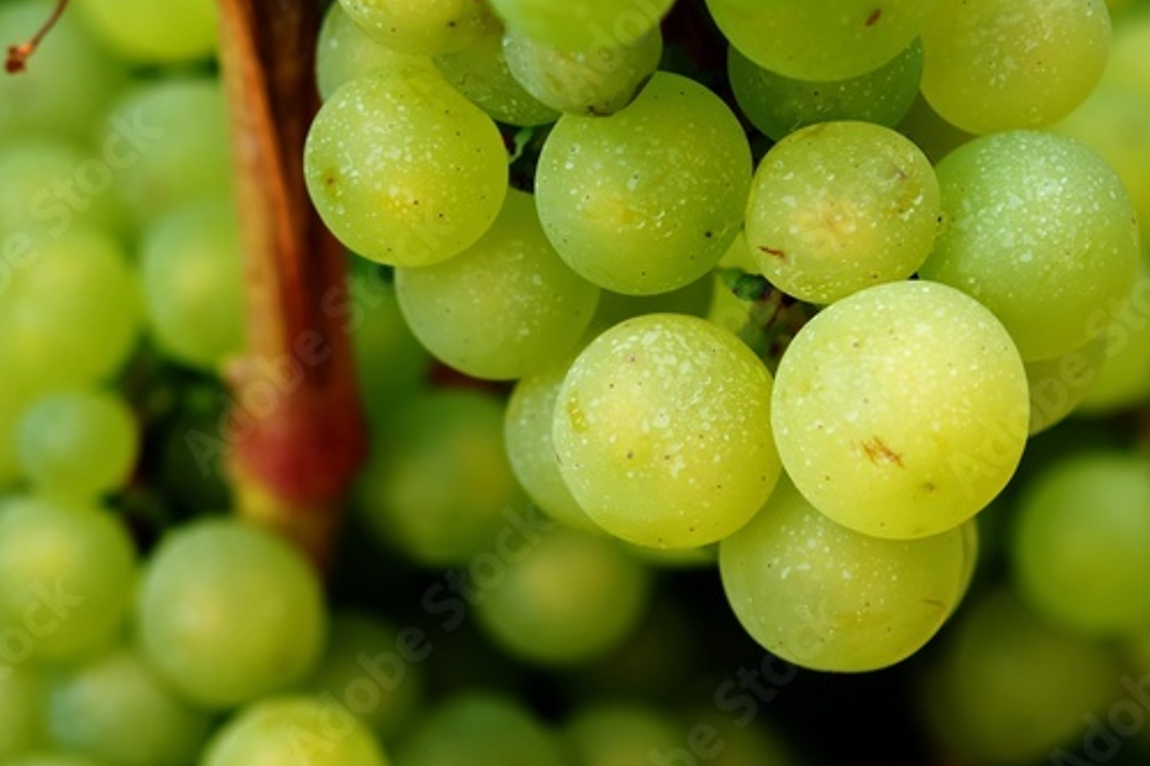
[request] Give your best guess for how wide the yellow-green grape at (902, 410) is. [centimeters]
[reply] ~1.6 centimeters
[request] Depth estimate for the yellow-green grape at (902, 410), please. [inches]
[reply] ~7.6 inches
